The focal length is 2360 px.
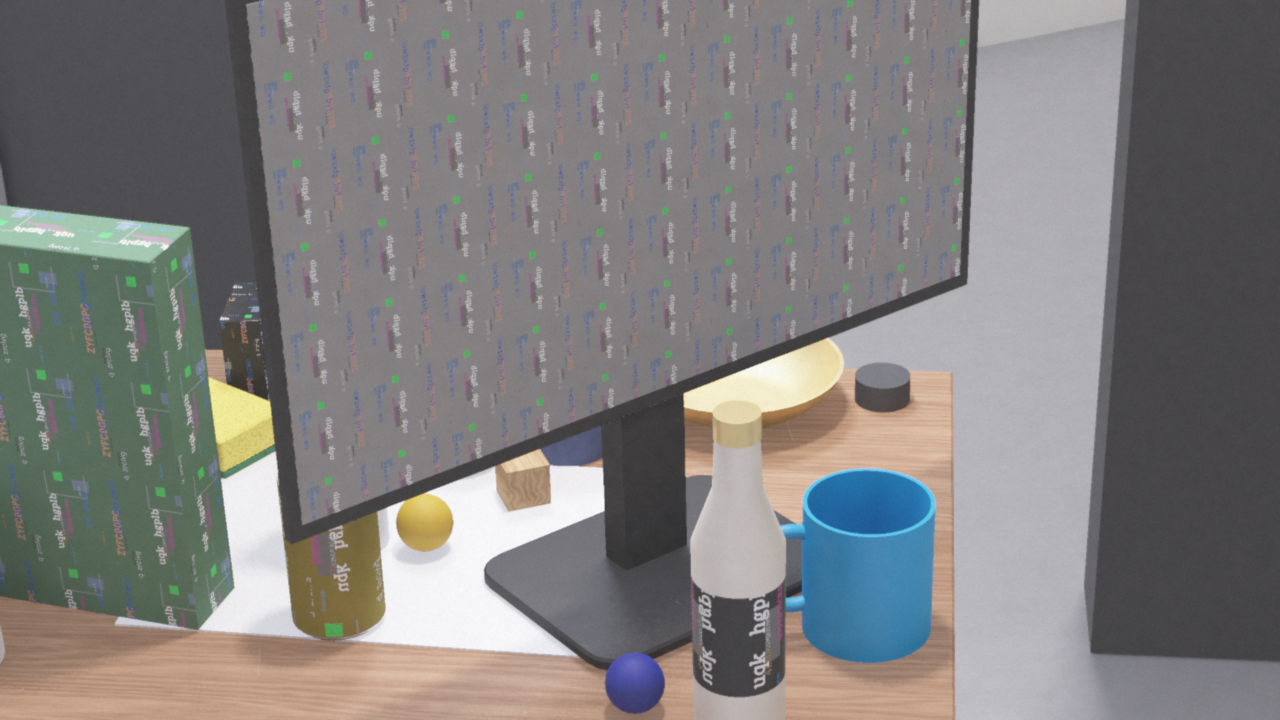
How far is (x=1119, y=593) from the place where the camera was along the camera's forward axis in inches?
116.25

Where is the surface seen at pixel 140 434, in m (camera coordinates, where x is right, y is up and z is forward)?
(-0.337, -0.050, 1.590)

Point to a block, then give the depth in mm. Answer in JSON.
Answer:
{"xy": [524, 482], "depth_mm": 1779}

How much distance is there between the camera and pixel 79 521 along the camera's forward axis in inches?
64.67

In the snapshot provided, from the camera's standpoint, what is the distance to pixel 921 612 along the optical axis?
160.2 centimetres

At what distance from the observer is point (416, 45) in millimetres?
1405

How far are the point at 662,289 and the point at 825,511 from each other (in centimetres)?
19.4

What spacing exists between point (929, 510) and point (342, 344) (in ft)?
1.391

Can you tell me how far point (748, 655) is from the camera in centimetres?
148.8

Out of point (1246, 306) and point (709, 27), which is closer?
point (709, 27)

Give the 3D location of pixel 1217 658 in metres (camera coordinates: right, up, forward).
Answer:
(0.730, -0.377, 2.983)

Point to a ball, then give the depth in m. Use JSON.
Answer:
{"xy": [634, 683], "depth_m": 1.534}

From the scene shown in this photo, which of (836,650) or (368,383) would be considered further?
(836,650)

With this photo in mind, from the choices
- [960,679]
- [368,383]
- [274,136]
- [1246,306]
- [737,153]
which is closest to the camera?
[274,136]

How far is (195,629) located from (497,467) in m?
0.270

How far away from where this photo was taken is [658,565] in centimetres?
169.6

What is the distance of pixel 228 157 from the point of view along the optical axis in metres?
3.460

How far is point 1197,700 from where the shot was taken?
2909mm

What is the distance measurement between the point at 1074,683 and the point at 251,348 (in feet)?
4.634
